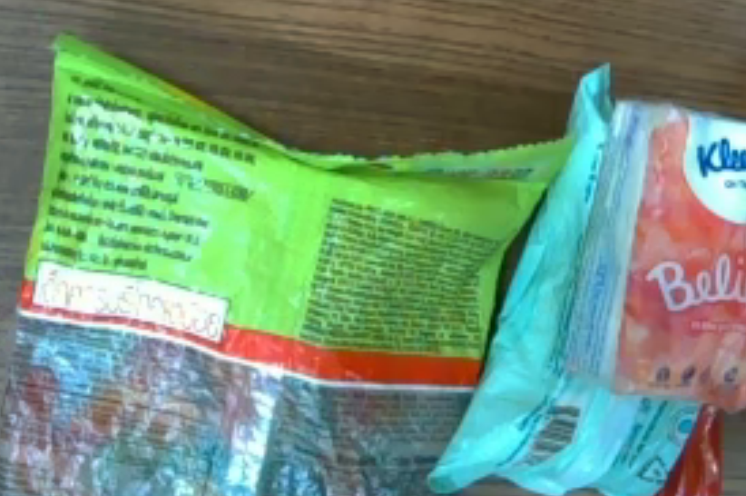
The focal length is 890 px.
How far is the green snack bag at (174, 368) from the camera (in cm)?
23.7
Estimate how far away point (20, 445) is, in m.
0.228
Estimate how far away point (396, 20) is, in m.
0.267
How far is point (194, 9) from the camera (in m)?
0.251
